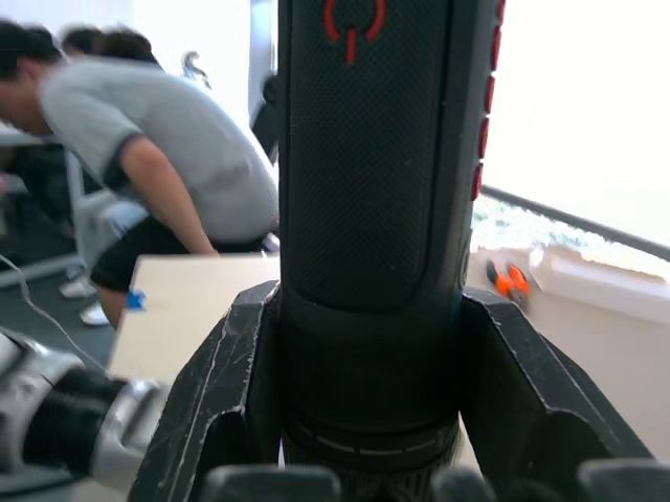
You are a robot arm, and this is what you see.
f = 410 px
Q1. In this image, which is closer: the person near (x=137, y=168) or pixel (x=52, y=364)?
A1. Pixel (x=52, y=364).

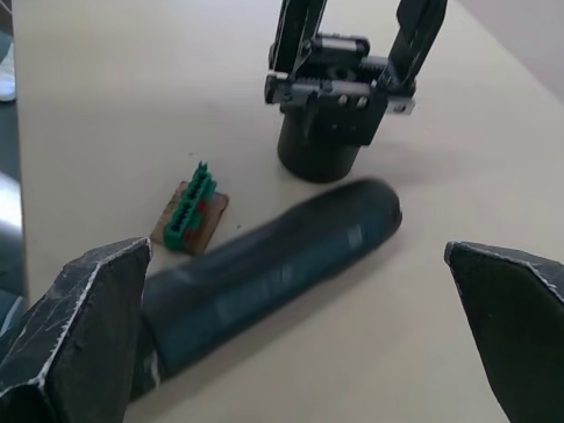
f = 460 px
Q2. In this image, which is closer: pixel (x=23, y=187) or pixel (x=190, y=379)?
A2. Pixel (x=190, y=379).

